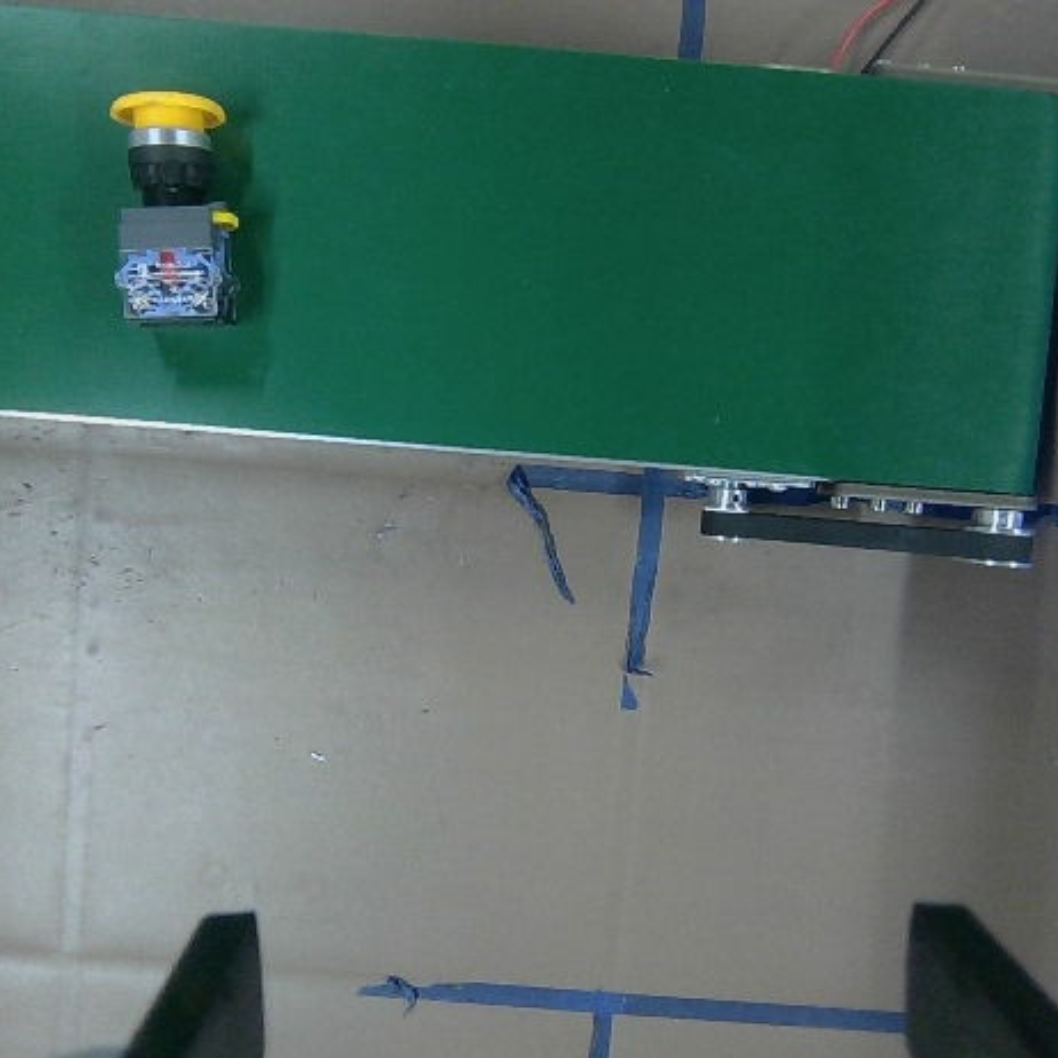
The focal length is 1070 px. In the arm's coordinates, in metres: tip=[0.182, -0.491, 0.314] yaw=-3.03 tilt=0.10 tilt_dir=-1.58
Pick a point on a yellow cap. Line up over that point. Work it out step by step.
Yellow cap: pixel (140, 108)
Going straight down, the gripper lands at: (520, 672)
Gap right in the image ≈ -0.133 m
Gap up in the image ≈ 0.216 m
Image right, in the arm's axes = (cos(yaw), sin(yaw)) = (cos(-3.03), sin(-3.03)) = (-0.994, -0.111)
Image up, in the arm's axes = (-sin(yaw), cos(yaw)) = (0.111, -0.994)
Move = gap right * image right + gap up * image up = -0.133 * (-0.994, -0.111) + 0.216 * (0.111, -0.994) = (0.156, -0.200) m
New position = tip + move = (0.182, -0.491) + (0.156, -0.200) = (0.338, -0.691) m
Distance to move = sqrt(0.156^2 + (-0.200)^2) = 0.254 m
Lined up before moving (within 0.02 m)? 0.254 >= 0.02, so no
